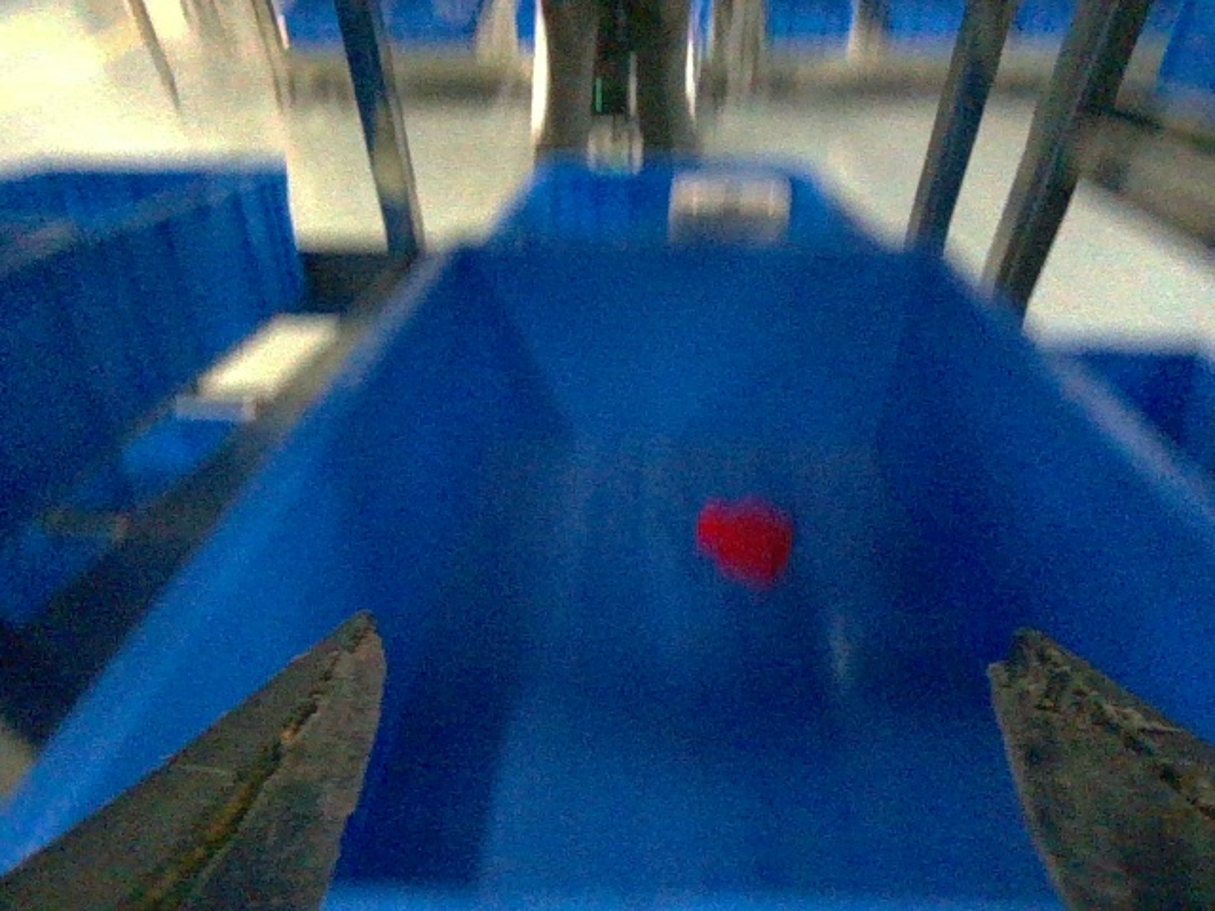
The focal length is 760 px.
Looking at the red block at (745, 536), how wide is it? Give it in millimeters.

64 mm

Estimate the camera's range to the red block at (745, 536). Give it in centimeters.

48.4 cm

